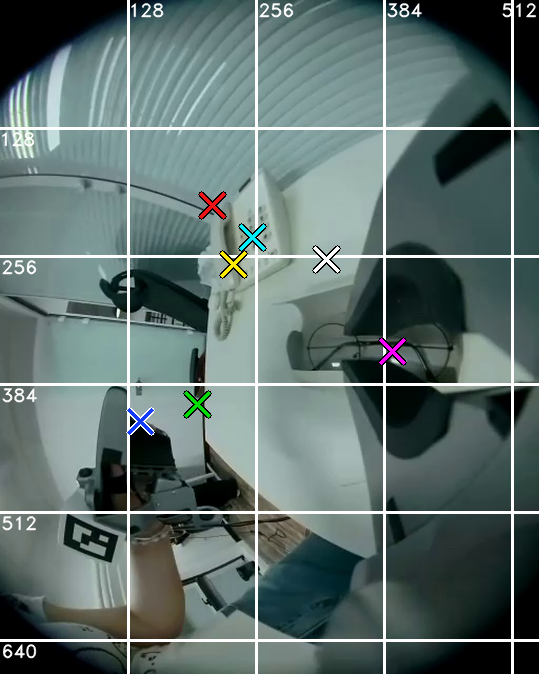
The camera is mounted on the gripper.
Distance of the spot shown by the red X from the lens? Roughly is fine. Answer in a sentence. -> I'd estimate 33 centimeters.
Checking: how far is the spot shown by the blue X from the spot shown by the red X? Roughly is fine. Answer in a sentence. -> I get 48 centimeters.
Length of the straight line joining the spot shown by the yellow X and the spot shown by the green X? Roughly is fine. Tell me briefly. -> About 253 centimeters.
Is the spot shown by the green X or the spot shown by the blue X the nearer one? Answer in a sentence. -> I'd say the spot shown by the blue X.
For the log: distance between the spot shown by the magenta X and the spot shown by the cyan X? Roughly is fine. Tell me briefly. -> Approximately 26 centimeters.
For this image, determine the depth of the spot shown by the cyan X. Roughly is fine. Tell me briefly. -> 24 centimeters, roughly.
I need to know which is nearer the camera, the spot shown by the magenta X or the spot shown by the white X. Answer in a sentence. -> It looks like the spot shown by the magenta X is nearer.
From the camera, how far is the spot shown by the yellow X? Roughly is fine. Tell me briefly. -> Approximately 28 centimeters.
